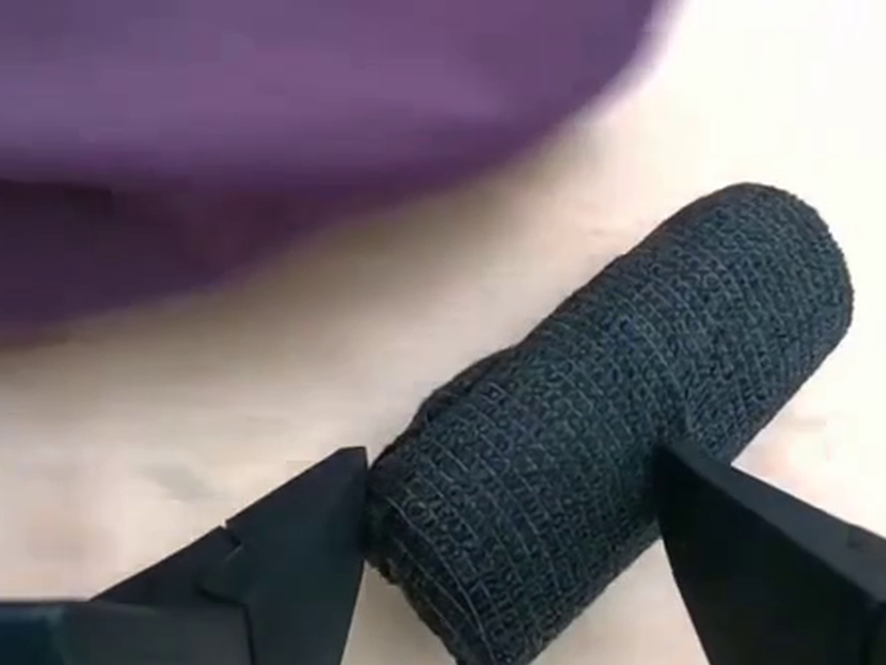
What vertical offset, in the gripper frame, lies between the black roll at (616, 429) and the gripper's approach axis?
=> up: 0.009 metres
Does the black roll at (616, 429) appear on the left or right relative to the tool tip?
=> right
